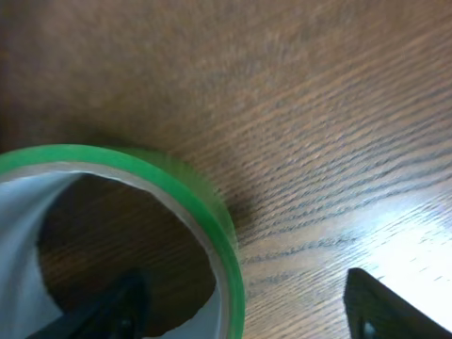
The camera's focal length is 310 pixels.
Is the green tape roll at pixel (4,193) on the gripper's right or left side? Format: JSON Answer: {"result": "left"}
